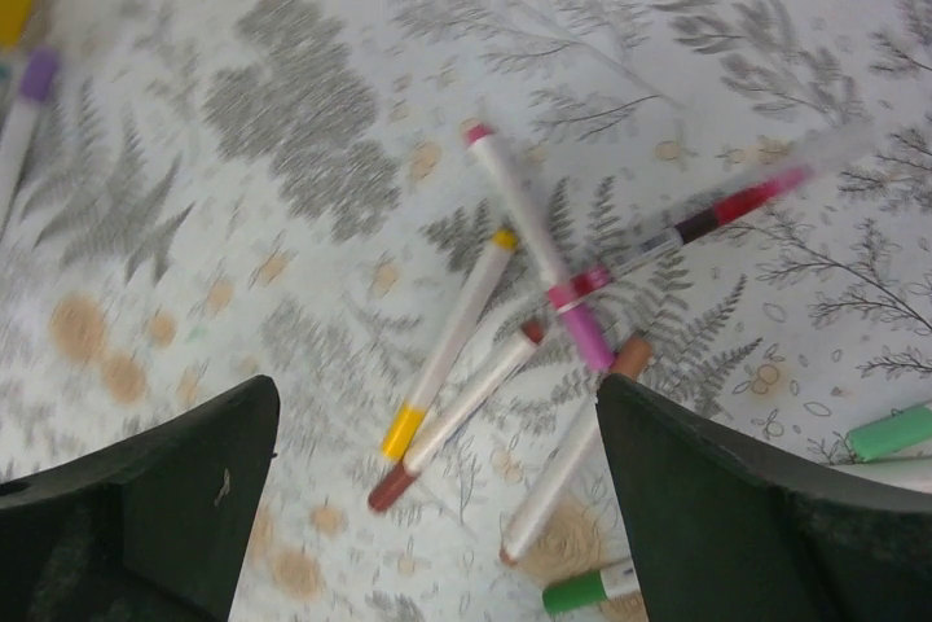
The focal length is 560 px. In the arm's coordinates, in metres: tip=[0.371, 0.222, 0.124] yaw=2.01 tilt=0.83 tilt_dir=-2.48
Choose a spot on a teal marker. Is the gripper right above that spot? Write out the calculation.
Teal marker: pixel (924, 421)
Going straight down, the gripper lands at: (500, 338)
Error right in the image ≈ 0.172 m
Error up in the image ≈ -0.029 m
Image right, in the arm's axes = (cos(yaw), sin(yaw)) = (cos(2.01), sin(2.01)) = (-0.425, 0.905)
Image up, in the arm's axes = (-sin(yaw), cos(yaw)) = (-0.905, -0.425)
Move = error right * image right + error up * image up = 0.172 * (-0.425, 0.905) + (-0.029) * (-0.905, -0.425) = (-0.047, 0.168) m
Target = tip + move = (0.371, 0.222) + (-0.047, 0.168) = (0.324, 0.390) m
Distance to move = sqrt((-0.047)^2 + 0.168^2) = 0.174 m
Lined up (within 0.02 m)? 0.174 >= 0.02, so no
